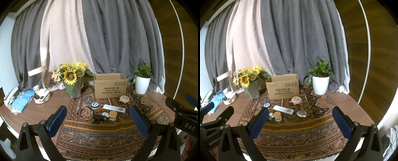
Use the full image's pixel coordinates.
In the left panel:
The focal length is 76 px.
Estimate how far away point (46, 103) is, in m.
0.500
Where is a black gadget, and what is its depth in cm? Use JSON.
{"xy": [98, 116], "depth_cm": 37.1}
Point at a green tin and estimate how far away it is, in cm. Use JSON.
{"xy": [95, 105], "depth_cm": 46.3}
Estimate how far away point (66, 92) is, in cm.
47.7
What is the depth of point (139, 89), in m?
0.574
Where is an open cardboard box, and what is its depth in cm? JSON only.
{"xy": [110, 88], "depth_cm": 51.9}
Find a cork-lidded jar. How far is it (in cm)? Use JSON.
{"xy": [113, 115], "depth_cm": 35.7}
